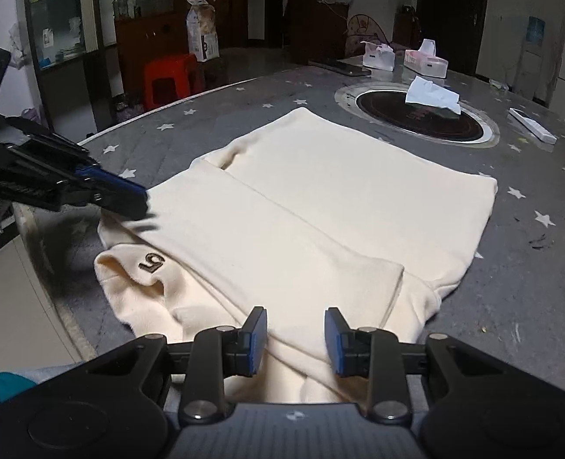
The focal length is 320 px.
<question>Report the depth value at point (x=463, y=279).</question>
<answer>22.6 centimeters.</answer>
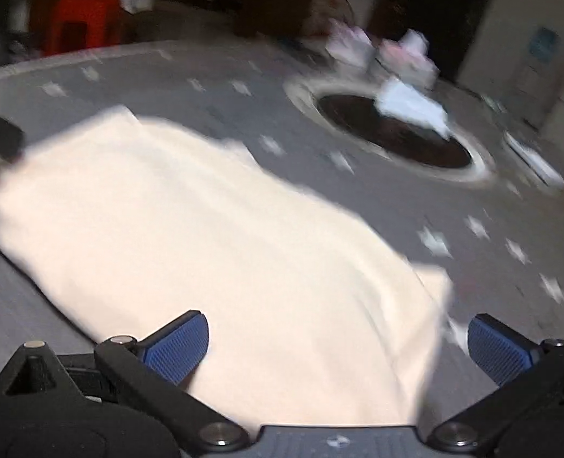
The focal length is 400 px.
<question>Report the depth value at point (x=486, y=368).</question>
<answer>10.7 centimeters.</answer>
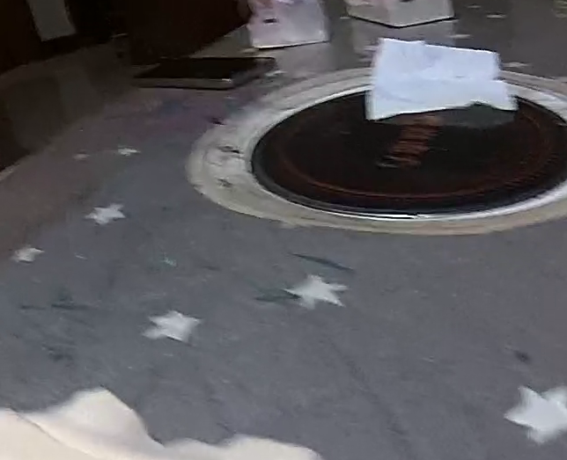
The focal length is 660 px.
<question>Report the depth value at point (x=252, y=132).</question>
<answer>51.8 centimeters.</answer>
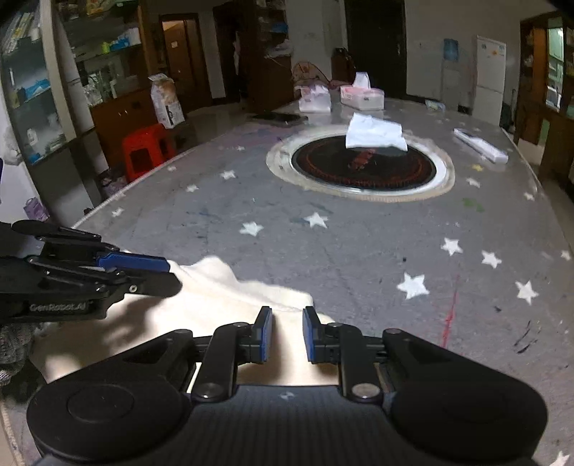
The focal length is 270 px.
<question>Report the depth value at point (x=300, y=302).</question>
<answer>18.4 centimeters.</answer>
